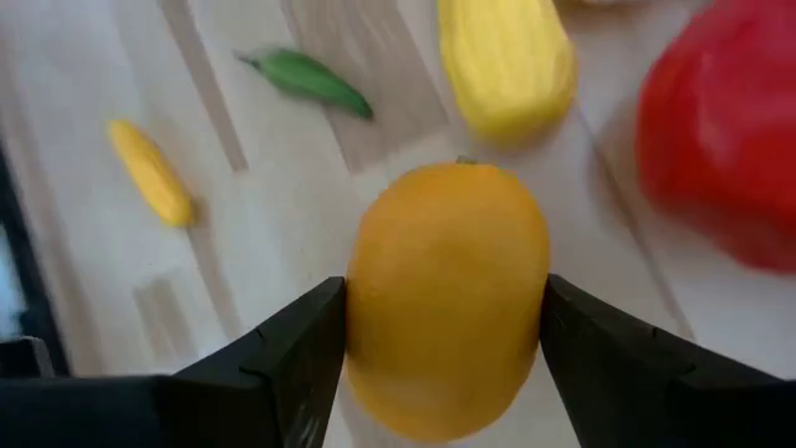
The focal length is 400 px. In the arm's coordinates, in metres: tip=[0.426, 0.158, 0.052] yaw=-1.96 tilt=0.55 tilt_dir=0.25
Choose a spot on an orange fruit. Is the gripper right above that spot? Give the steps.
Orange fruit: at (449, 293)
Spot straight below the gripper: (443, 295)
Offset right in the image ≈ 0.006 m
Offset up in the image ≈ 0.003 m
Image right, in the arm's axes = (cos(yaw), sin(yaw)) = (cos(-1.96), sin(-1.96)) = (-0.379, -0.925)
Image up, in the arm's axes = (-sin(yaw), cos(yaw)) = (0.925, -0.379)
Move = offset right * image right + offset up * image up = 0.006 * (-0.379, -0.925) + 0.003 * (0.925, -0.379) = (0.001, -0.007) m
Target = tip + move = (0.426, 0.158) + (0.001, -0.007) = (0.427, 0.151) m
Distance to move = sqrt(0.001^2 + (-0.007)^2) = 0.007 m
Lined up (within 0.02 m)? 0.007 < 0.02, so yes
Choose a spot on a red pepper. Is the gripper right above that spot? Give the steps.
Red pepper: at (720, 137)
Spot straight below the gripper: (443, 295)
Offset right in the image ≈ 0.063 m
Offset up in the image ≈ 0.037 m
Image right, in the arm's axes = (cos(yaw), sin(yaw)) = (cos(-1.96), sin(-1.96)) = (-0.379, -0.925)
Image up, in the arm's axes = (-sin(yaw), cos(yaw)) = (0.925, -0.379)
Move = offset right * image right + offset up * image up = 0.063 * (-0.379, -0.925) + 0.037 * (0.925, -0.379) = (0.010, -0.072) m
Target = tip + move = (0.426, 0.158) + (0.010, -0.072) = (0.436, 0.086) m
Distance to move = sqrt(0.010^2 + (-0.072)^2) = 0.073 m
Lined up (within 0.02 m)? 0.073 >= 0.02, so no
